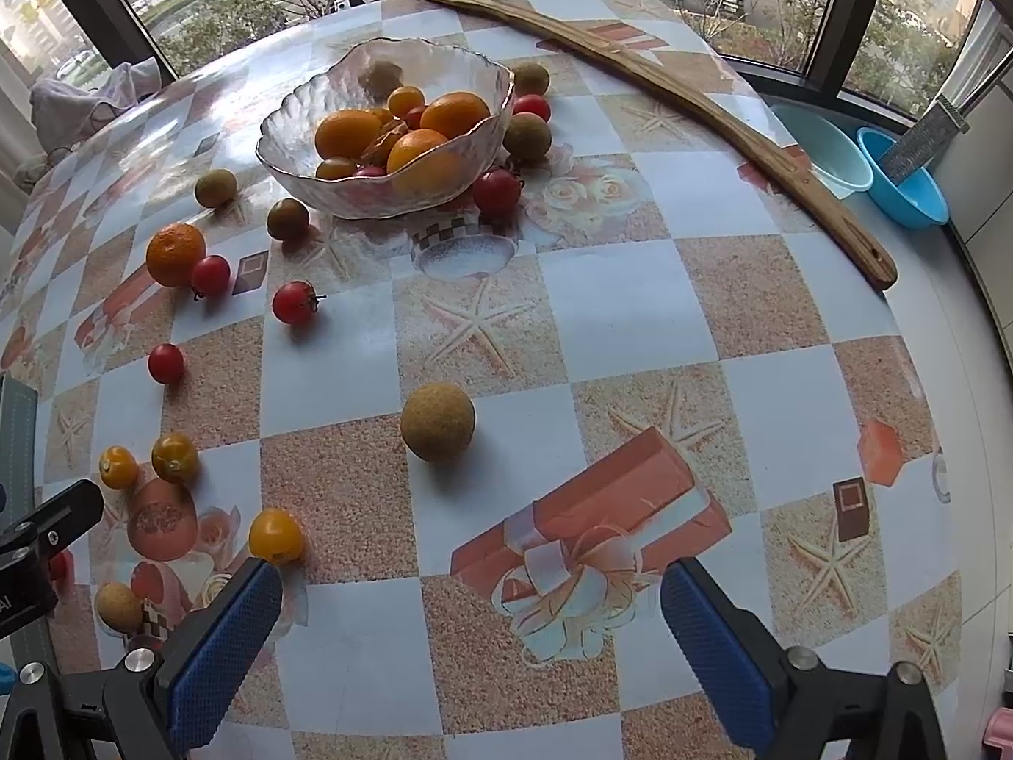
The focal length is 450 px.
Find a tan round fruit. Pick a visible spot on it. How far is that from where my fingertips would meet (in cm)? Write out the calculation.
Where the fingertips would meet: pixel (472, 558), depth ~ 12.9 cm
Tan round fruit: pixel (438, 422), depth ~ 14.9 cm
Ahead = object depth - fingertip depth = 14.9 - 12.9 = 2.0 cm
Right of the fingertips ~ -1.1 cm
Down from the fingertips ~ -4.0 cm
Total distance = sqrt(ahead**2 + right**2 + down**2) = sqrt(2.0**2 + (-1.1)**2 + (-4.0)**2) = 4.6 cm
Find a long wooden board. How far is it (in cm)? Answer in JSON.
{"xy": [664, 79], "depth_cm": 19.7}
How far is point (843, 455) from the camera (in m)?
0.145
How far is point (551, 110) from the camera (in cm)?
21.4
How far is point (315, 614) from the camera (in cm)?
16.0
